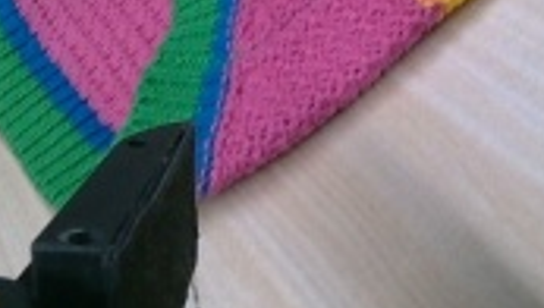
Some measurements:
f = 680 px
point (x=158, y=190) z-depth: 82 mm.
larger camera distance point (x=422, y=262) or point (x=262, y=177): Point (x=262, y=177).
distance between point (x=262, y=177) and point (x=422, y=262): 43 mm.
